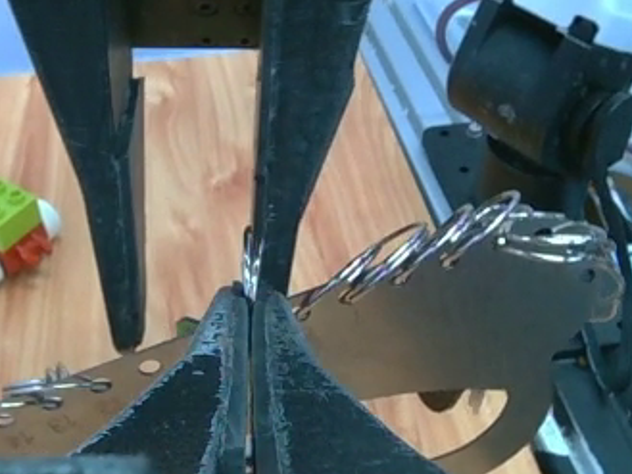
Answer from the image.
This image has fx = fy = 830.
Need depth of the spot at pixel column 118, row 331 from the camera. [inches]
6.8 in, roughly.
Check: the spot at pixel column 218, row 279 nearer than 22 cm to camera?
No
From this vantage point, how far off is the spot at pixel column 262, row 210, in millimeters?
Maybe 164 mm.
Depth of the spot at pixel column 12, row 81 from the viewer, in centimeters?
Looks like 63.1 cm.
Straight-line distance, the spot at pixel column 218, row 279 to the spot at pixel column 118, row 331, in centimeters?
The distance is about 31.6 cm.
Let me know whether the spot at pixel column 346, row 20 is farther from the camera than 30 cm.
No
